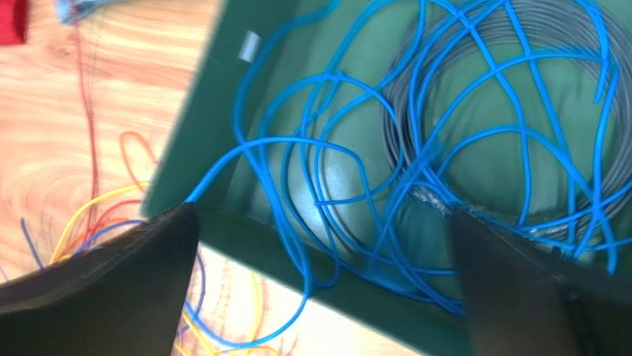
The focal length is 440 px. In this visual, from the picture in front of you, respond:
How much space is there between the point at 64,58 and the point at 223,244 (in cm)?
19.6

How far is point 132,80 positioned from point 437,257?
21.5cm

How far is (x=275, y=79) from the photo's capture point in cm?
24.6

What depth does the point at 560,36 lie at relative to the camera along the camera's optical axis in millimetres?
200

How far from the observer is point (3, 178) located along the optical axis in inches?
12.48

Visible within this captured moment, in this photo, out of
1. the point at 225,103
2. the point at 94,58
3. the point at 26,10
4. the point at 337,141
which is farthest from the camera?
the point at 26,10

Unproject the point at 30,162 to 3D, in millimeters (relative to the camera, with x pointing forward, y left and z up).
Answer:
(309, 198, 11)

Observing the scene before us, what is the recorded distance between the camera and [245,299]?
0.826 ft

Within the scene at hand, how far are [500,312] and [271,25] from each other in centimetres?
17.7

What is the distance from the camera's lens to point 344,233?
0.767 feet

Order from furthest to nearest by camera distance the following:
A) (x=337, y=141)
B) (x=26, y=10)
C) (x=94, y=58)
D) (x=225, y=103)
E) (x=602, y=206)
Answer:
(x=26, y=10) > (x=94, y=58) > (x=337, y=141) > (x=225, y=103) > (x=602, y=206)

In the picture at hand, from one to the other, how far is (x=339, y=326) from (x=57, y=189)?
210 millimetres

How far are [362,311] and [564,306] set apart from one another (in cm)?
11.4

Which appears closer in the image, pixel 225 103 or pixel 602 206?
pixel 602 206

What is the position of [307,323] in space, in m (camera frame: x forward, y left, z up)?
(0.240, 0.005, -0.078)

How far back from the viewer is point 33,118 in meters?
0.310

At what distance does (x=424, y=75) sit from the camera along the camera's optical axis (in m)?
0.220

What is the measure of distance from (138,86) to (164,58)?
0.99 inches

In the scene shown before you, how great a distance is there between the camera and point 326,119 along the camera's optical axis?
0.786 ft

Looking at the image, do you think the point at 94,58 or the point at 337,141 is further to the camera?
the point at 94,58

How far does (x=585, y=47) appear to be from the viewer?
19.5cm

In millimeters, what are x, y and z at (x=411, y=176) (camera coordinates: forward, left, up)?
(215, -47, 1)
